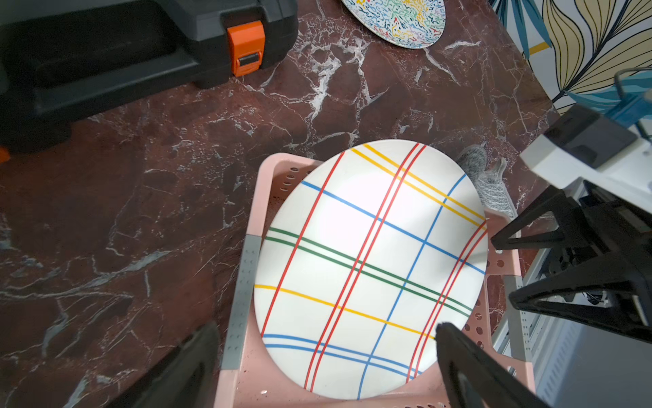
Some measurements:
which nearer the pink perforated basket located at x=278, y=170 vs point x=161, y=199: pink perforated basket located at x=278, y=170
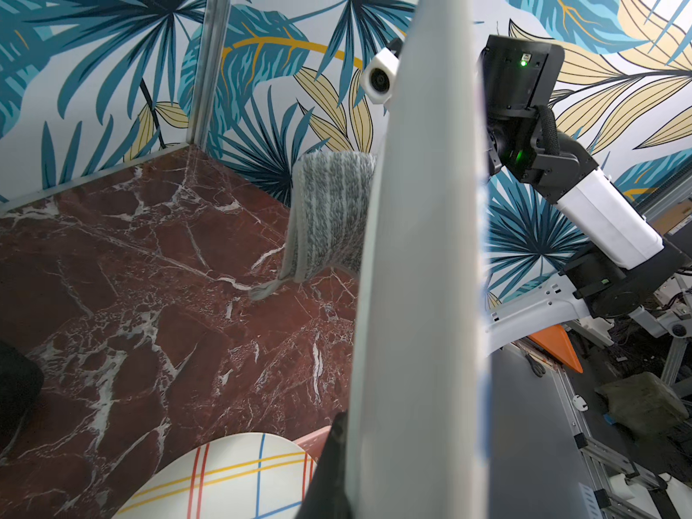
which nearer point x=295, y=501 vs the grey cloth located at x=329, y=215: grey cloth located at x=329, y=215
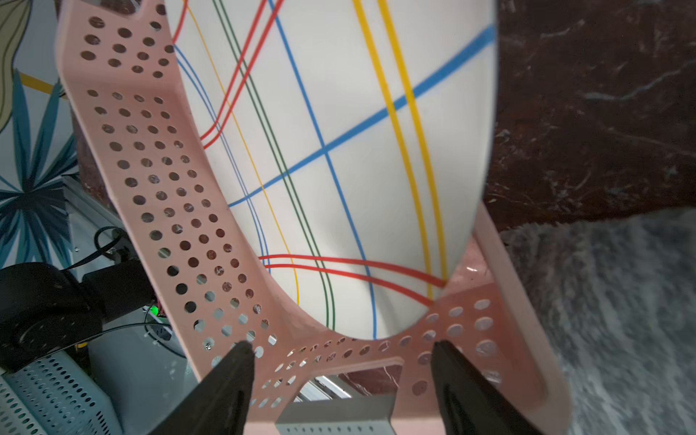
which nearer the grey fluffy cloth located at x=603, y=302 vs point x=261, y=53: grey fluffy cloth located at x=603, y=302
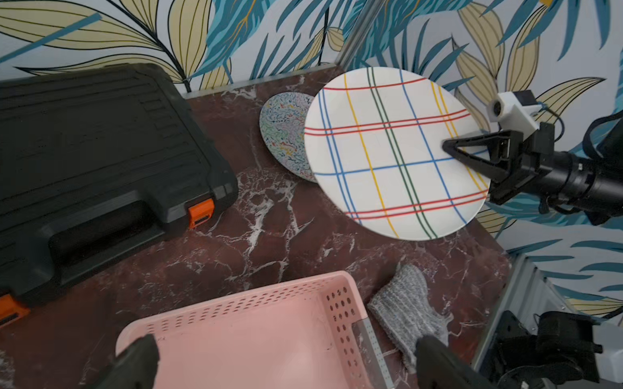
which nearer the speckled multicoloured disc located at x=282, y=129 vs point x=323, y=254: point x=323, y=254
